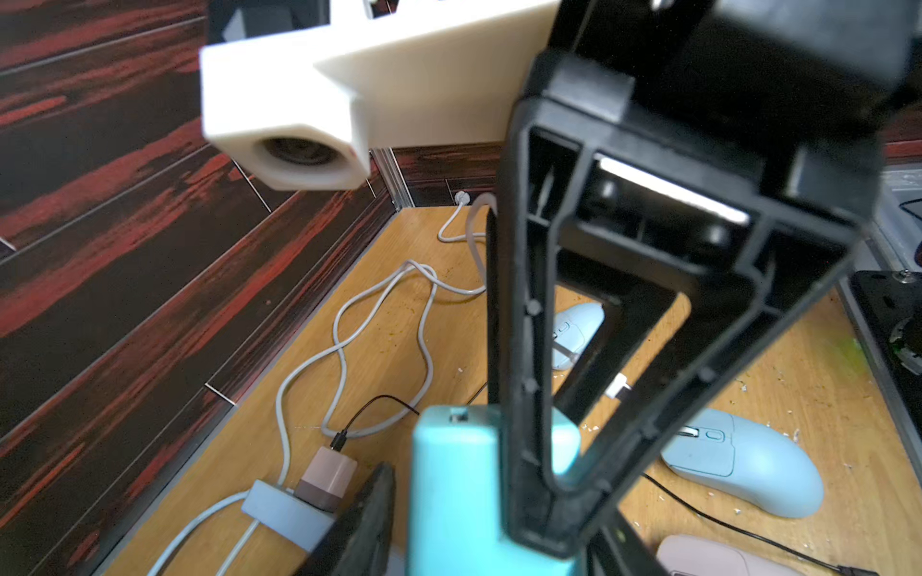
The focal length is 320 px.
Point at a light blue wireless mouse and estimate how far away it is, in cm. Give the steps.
Pixel: (728, 452)
Edges: (734, 494), (763, 425)
Span in pixels = √((763 − 734)² + (494 − 425)²) = 75 px
Physical span ≈ 5.5 cm
Distance from the camera = focal length × physical span ÷ span in pixels = 320 × 5.5 ÷ 75 = 23.5 cm
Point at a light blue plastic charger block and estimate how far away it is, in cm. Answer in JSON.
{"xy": [459, 543], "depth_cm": 6.8}
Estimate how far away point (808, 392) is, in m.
0.29
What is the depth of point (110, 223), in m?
0.35
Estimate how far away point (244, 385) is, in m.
0.48
